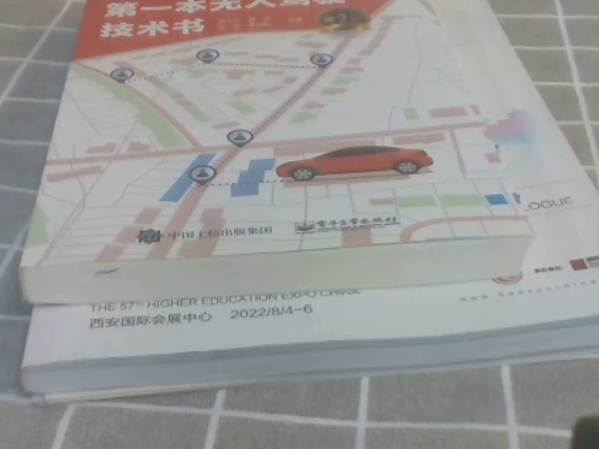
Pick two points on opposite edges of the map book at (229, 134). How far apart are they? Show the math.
Actual size ≈ 20.2 cm
Endpoints: (52, 141), (536, 123)
Size in the image = √((536 - 52)² + (141 - 123)²) = 484 px
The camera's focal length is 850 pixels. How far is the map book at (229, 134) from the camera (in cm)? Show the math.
Depth = focal length × actual size / size in the image = 850 × 20.2 / 484 = 35.5 cm
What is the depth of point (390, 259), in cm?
29.2
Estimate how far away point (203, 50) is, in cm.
39.6
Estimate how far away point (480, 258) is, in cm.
29.6
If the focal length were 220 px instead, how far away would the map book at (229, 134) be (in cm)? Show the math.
Depth = focal length × actual size / size in the image = 220 × 20.2 / 484 = 9.2 cm
